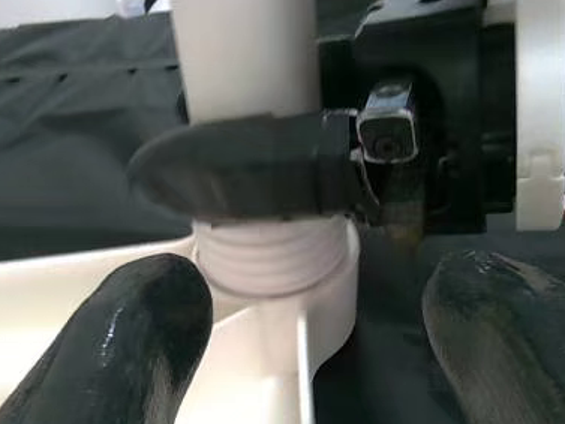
Tell me the distance between the camera and the spot at (487, 77). In centimetres, please. Roughly is fine. Say it as you would aloud.
Fourteen centimetres.
Tell me the distance between the camera and the spot at (526, 191). In centimetres, please. Roughly is fine. Say it as you would aloud.
Fourteen centimetres.
Tell me the distance between the camera and the spot at (113, 38). In centimetres, please. Roughly is fine. Say it as you would aloud.
Forty-four centimetres.
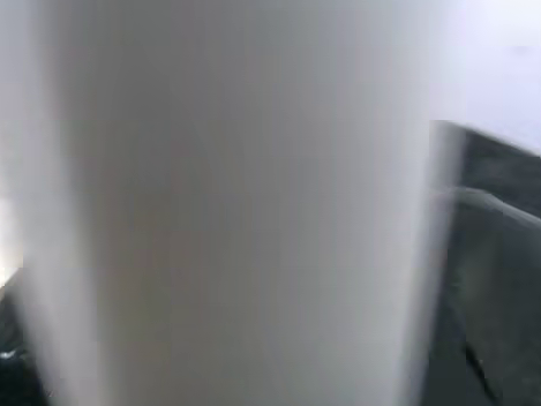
Tell me the distance between the camera and the spot at (111, 307). In centimetres, please. Roughly is fine. Say it as you would aloud.
Ten centimetres.
Tell me the distance between the camera and the spot at (190, 43). In centimetres, please. Roughly is fine. Say it as you would aloud.
Eight centimetres.
Tell me the distance between the camera and the spot at (376, 122). In centimetres, please. Roughly is fine. Say it as you would aloud.
Six centimetres.
